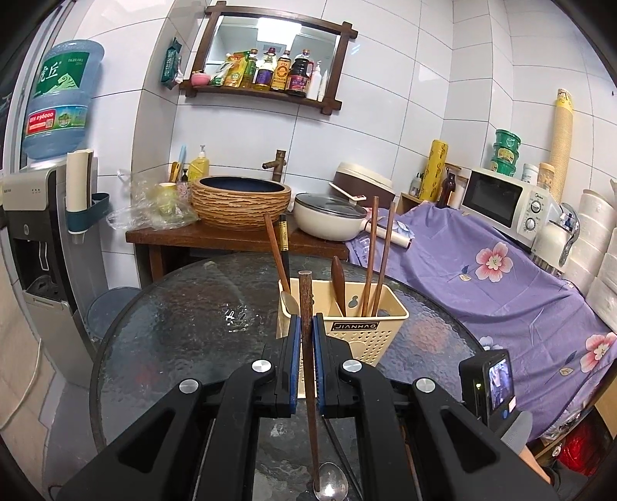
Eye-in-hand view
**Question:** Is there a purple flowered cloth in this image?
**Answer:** Yes.

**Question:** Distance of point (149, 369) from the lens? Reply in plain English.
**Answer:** Roughly 26.0 cm from the viewpoint.

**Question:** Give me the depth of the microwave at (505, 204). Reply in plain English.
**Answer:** About 72.0 cm.

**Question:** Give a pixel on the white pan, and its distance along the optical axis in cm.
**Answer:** (327, 220), 79.1 cm

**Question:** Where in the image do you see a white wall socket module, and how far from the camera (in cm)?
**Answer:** No white wall socket module in view, so I can't say.

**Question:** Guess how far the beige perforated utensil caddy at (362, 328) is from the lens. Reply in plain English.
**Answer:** It's about 23.5 cm away.

